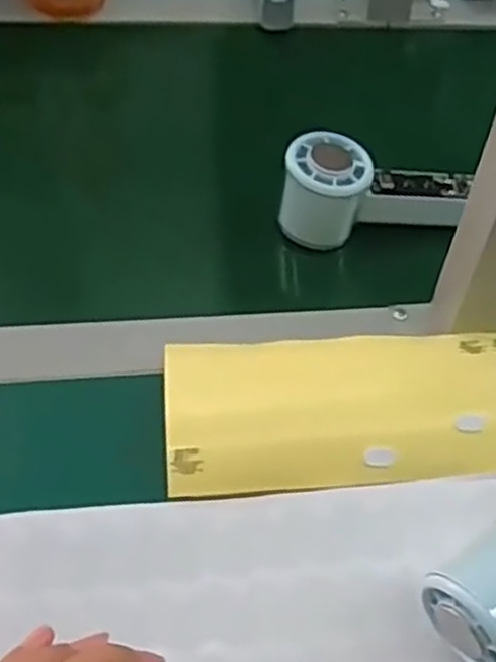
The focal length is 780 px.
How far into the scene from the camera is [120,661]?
10.82 inches

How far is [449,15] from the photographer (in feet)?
2.273

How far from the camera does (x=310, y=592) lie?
39.5 cm

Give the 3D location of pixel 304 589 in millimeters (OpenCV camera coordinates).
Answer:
(30, 136, 396)

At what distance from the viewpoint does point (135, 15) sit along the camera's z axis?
0.698 metres

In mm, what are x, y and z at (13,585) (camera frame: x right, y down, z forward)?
(-113, 126, 390)

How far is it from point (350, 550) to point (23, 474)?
0.230m

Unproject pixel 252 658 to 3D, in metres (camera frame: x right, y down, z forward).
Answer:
(0.003, 0.165, 0.381)

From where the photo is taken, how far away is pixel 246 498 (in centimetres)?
41.9

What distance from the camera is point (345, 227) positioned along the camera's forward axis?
1.799 feet

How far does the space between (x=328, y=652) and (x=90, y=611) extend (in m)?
0.121

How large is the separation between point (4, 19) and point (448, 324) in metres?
0.491

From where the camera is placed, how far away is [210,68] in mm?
1083

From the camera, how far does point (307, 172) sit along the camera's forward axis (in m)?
0.513

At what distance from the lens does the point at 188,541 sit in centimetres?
40.9
